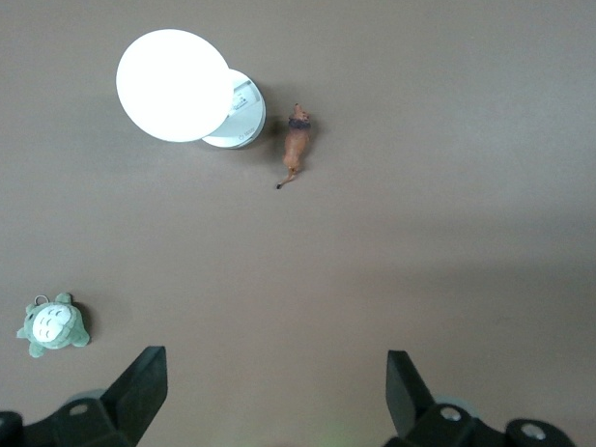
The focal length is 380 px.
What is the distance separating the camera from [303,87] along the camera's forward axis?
60.0 centimetres

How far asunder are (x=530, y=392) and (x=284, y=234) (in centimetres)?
51.6

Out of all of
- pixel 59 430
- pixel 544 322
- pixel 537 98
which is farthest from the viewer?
pixel 544 322

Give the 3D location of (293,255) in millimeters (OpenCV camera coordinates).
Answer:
(-8, 54, 635)

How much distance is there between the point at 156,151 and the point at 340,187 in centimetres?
31.1

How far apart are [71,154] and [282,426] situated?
1.984 ft

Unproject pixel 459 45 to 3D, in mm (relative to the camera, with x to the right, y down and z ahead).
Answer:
(251, -276, 581)

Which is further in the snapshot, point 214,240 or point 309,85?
point 214,240

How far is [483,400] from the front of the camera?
0.65m

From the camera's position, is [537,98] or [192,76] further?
[537,98]

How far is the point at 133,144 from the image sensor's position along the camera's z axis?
62.4cm

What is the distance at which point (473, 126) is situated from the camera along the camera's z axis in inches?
23.45

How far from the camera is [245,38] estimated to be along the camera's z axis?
59.4 cm

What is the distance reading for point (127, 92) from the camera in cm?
38.2

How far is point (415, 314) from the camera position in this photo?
2.094 feet

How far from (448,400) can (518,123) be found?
1.595 feet

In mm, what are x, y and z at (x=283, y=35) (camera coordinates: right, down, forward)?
(-23, -296, 591)

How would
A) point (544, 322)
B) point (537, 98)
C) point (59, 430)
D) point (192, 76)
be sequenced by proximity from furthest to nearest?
point (544, 322), point (537, 98), point (192, 76), point (59, 430)

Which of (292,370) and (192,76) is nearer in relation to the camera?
(192,76)

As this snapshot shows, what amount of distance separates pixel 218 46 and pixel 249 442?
69.7 cm

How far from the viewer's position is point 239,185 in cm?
62.5

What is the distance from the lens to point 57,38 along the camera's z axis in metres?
0.61

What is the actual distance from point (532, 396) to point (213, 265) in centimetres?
60.5
